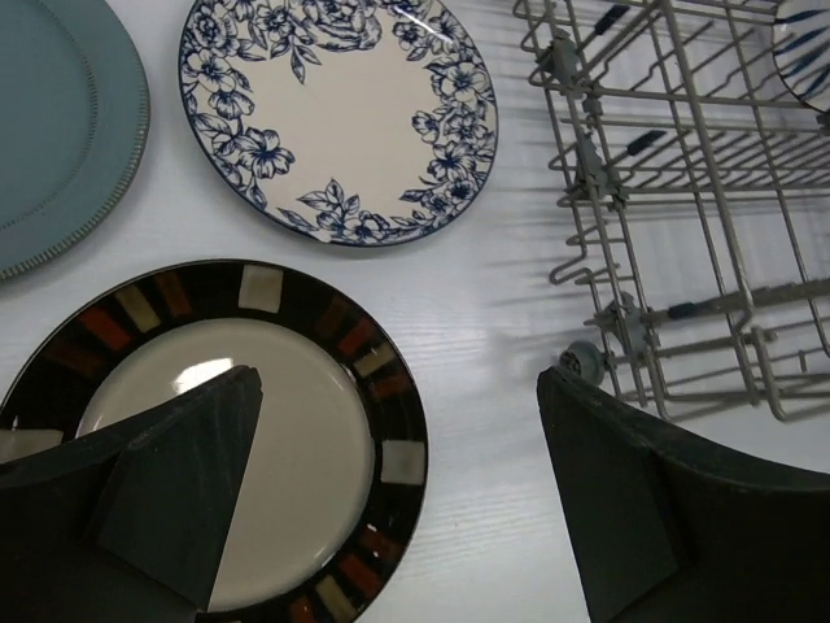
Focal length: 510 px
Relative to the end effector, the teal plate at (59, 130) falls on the left.
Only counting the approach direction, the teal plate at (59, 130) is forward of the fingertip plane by 178 mm.
